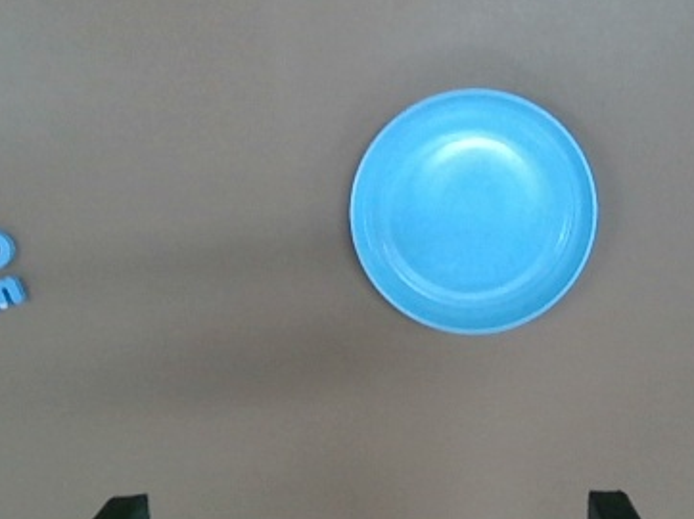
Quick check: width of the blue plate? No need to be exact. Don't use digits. eight inches
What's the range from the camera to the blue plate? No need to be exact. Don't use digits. twenty-four inches
